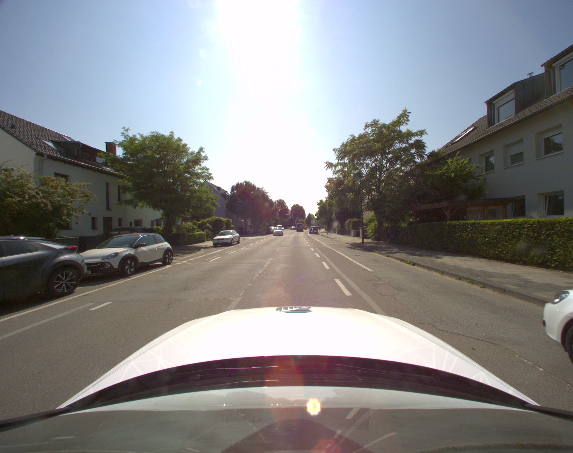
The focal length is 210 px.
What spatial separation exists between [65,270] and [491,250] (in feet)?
45.0

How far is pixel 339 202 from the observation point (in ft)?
62.7

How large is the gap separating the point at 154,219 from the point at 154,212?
866 mm

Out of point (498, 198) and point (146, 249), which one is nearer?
point (146, 249)

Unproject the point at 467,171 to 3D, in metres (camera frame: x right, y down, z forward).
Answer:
(10.73, -3.20, 13.02)

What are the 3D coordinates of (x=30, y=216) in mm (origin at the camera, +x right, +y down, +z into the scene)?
(-11088, -354, 9145)

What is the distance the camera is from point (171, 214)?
2011cm

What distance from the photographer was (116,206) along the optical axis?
64.9ft

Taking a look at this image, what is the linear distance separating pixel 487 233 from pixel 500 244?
0.59 m

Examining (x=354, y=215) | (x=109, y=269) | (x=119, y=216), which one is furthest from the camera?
(x=354, y=215)

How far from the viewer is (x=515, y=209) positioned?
12432mm

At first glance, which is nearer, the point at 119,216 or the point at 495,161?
the point at 495,161

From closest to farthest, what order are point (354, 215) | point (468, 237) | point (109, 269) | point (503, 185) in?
point (109, 269) < point (468, 237) < point (503, 185) < point (354, 215)

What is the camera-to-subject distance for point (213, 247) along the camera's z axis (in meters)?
18.5

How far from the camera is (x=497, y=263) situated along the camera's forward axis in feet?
24.2

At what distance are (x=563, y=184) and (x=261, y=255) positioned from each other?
47.3 feet

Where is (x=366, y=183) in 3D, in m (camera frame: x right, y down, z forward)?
(6.20, -3.35, 17.42)

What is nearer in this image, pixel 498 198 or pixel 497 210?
pixel 497 210

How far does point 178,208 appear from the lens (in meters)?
19.7

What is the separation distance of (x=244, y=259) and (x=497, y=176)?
51.0 feet

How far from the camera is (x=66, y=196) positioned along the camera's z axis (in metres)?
10.3

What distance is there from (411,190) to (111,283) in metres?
16.8

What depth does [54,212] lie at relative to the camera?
940 centimetres
